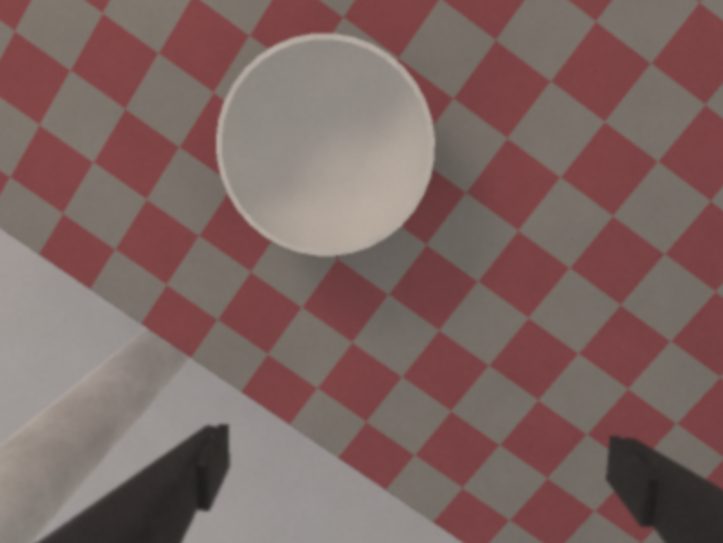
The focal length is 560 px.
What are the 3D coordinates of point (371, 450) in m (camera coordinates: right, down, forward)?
(0.007, 0.123, 0.397)

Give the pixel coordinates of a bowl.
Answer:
(325,144)

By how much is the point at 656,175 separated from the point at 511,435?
0.631 feet

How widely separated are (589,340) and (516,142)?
0.451 ft

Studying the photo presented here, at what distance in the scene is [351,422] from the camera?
39.2 cm

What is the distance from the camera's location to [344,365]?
1.256 feet

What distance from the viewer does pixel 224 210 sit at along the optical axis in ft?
1.18

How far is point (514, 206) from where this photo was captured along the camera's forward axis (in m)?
0.35

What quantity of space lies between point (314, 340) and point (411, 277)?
78 mm

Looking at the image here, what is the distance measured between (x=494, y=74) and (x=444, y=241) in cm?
10.6

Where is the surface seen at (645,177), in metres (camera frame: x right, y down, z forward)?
(0.173, -0.058, 0.345)

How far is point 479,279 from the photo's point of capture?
1.197 ft

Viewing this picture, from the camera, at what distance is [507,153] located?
1.132 ft

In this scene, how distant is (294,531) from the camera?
1464 millimetres

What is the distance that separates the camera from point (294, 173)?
34.9 cm
